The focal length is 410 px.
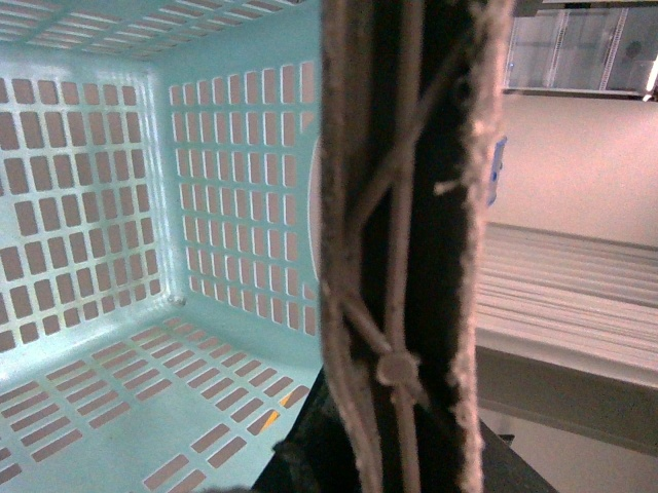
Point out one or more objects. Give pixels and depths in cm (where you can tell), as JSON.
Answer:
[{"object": "basket", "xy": [94, 205], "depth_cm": 29.5}, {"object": "dark band", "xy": [432, 258]}]

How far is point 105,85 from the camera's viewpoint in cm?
28.1

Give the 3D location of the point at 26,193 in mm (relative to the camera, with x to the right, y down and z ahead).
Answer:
(-195, -37, 262)

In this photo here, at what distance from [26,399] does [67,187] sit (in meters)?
0.14

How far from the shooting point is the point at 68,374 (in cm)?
28.9

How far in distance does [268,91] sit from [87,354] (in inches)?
9.28

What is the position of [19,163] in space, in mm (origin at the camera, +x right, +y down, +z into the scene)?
(-194, -55, 255)

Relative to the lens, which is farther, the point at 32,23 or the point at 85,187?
the point at 85,187

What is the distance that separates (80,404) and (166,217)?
0.15m

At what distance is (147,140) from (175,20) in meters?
0.12

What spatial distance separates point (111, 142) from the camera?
294 millimetres

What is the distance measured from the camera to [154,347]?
12.65 inches

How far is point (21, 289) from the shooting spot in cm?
27.1

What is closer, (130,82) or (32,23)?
(32,23)

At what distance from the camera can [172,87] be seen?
298 millimetres

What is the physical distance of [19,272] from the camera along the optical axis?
0.880 ft

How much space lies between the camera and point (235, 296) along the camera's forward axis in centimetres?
32.9
